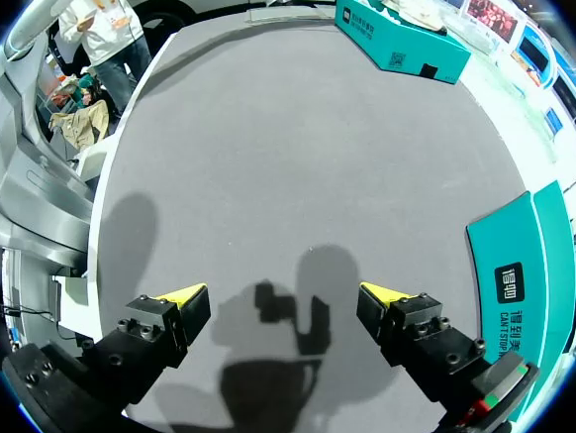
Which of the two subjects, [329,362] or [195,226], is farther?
[195,226]

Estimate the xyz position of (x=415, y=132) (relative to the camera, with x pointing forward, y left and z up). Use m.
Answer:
(0.311, -0.234, 0.152)

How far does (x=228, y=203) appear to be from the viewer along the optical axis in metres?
0.269

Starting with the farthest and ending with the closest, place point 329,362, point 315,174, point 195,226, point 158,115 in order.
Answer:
point 158,115, point 315,174, point 195,226, point 329,362

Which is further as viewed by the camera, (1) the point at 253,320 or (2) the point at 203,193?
(2) the point at 203,193

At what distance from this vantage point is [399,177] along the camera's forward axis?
0.279 m

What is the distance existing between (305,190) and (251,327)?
183mm

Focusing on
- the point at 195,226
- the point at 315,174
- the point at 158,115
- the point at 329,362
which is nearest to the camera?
the point at 329,362

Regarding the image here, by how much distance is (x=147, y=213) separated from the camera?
10.51 inches

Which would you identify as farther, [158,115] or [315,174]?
[158,115]

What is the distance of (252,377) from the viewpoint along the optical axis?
19.5 centimetres

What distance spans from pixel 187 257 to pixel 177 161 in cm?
15.8

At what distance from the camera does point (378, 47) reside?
1.141 ft

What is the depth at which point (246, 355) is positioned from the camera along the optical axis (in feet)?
0.672

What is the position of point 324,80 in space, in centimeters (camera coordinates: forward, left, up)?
(35.6, -7.5, 27.3)

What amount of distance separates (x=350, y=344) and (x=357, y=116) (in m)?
0.345

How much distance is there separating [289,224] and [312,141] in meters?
0.134

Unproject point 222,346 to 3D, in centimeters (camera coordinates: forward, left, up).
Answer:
(20.8, 7.8, -15.6)

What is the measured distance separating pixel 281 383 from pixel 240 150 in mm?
324

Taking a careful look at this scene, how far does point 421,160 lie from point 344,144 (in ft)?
0.448

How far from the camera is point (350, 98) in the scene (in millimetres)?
337

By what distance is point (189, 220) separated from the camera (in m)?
0.262

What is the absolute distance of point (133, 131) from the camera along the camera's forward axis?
13.09 inches
